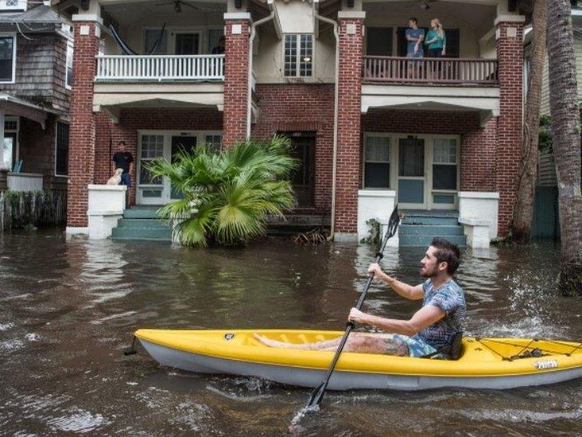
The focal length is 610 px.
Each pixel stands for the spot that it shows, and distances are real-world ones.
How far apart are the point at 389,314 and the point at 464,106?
10.1 m

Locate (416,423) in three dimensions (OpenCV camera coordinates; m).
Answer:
(0.85, 1.39, 4.13)

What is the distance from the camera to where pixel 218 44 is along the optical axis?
18.7m

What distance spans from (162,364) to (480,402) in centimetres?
257

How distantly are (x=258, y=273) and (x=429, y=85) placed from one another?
832 centimetres

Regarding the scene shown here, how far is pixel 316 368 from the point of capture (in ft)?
15.2

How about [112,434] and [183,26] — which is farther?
[183,26]

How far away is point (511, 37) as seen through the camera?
15877 millimetres

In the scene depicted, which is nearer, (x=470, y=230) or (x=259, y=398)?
(x=259, y=398)

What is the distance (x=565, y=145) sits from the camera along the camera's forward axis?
331 inches

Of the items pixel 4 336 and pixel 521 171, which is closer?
pixel 4 336

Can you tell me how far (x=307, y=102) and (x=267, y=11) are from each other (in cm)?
293

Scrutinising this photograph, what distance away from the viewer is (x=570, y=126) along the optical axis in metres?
8.38

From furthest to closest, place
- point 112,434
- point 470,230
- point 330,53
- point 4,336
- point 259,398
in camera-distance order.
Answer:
point 330,53 > point 470,230 > point 4,336 > point 259,398 > point 112,434

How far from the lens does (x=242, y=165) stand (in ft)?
46.0

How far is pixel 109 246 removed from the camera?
1394 centimetres

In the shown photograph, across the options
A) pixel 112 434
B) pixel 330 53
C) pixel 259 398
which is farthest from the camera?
pixel 330 53

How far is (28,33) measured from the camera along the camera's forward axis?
21.5 metres

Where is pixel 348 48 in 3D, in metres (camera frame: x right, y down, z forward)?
(1.50, -4.41, 15.91)

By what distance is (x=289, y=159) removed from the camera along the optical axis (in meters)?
14.1

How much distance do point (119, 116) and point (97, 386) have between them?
1489cm

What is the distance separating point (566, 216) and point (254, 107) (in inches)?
441

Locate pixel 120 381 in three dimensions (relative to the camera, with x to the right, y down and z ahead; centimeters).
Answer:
(-134, 128, 482)
